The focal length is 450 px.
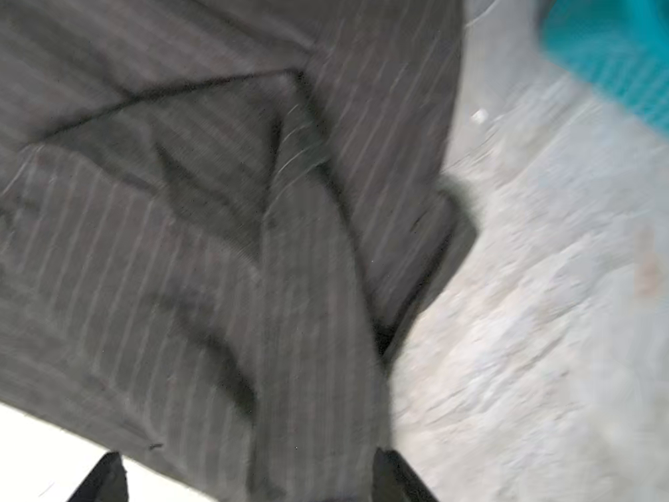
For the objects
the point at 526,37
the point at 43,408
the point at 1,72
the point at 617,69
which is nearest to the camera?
the point at 1,72

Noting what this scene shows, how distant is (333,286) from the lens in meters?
0.304

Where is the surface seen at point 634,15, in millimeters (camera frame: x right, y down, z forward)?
(127, -97, 220)

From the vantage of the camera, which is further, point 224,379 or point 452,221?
point 452,221

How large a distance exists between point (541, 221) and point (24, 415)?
36.4 centimetres

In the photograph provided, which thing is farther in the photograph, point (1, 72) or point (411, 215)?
point (411, 215)

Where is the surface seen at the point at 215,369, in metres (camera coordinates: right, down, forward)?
(-0.078, 0.072, 0.286)

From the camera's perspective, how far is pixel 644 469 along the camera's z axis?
41.6cm

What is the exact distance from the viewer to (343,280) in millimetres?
306

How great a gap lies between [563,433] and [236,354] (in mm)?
256

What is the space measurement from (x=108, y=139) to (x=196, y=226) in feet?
0.233

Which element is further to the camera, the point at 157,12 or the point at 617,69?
the point at 617,69

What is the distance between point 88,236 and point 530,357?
317 mm

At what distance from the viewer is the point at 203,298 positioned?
27.7 cm

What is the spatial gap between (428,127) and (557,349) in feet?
0.604

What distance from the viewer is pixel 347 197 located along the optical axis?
0.298 metres

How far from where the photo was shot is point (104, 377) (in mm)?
261

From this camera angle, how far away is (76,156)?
23.5 centimetres

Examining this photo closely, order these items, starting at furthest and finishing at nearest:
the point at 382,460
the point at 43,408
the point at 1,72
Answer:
the point at 43,408
the point at 1,72
the point at 382,460

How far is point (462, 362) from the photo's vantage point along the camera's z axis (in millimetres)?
348

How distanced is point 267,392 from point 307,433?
0.040m

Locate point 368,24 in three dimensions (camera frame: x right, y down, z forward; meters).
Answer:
(0.019, -0.132, 0.282)

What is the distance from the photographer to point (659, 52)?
22.7 cm
